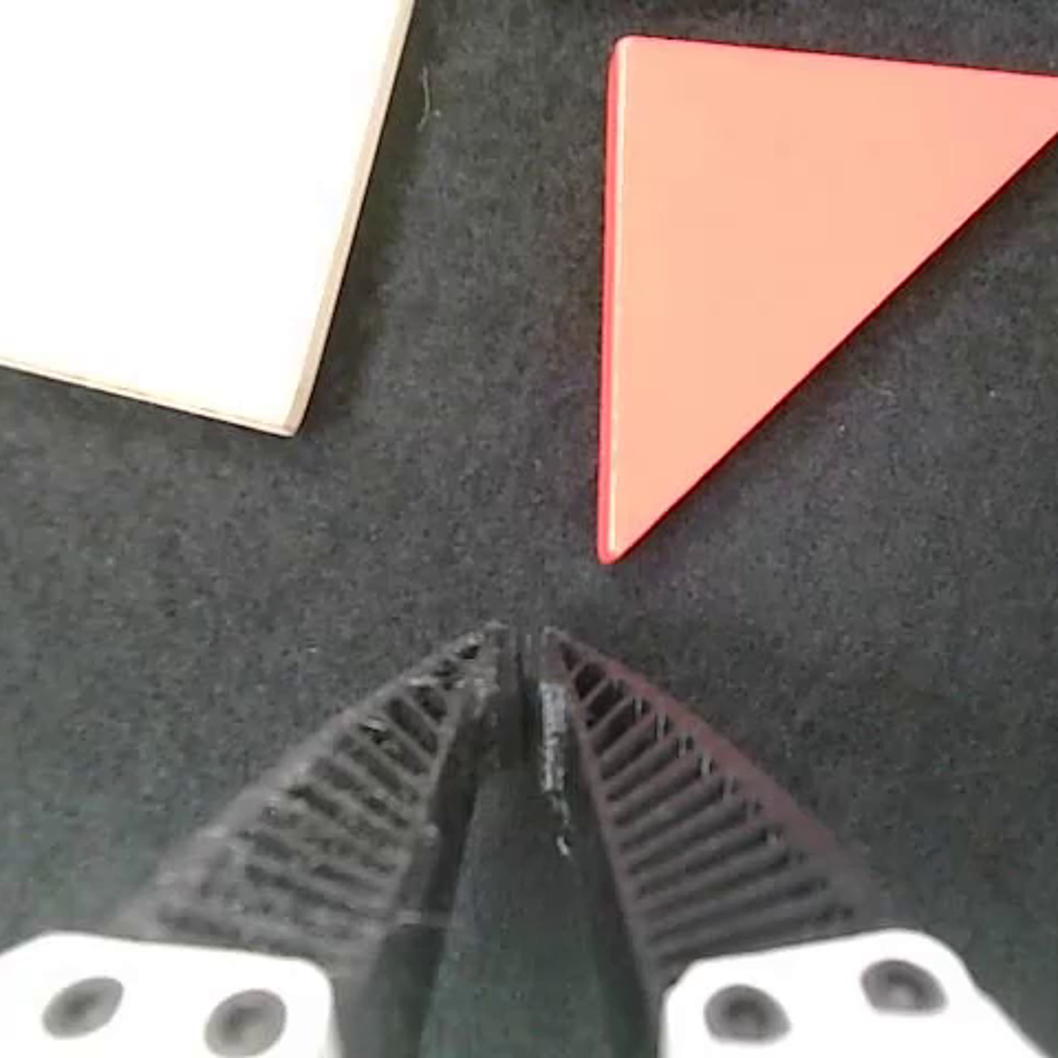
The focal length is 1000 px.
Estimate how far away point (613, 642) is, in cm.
13.4
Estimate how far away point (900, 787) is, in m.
0.14
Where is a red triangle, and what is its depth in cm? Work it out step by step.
Position in the image: (774, 245)
Edges: (607, 75), (854, 330)
Span in the image = sqrt((854 - 607)^2 + (330 - 75)^2) = 355 px
Real span: about 4.9 cm
Depth = focal length * real span / span in the image = 1000 * 4.9 / 355 = 13.8 cm
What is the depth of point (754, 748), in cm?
13.5
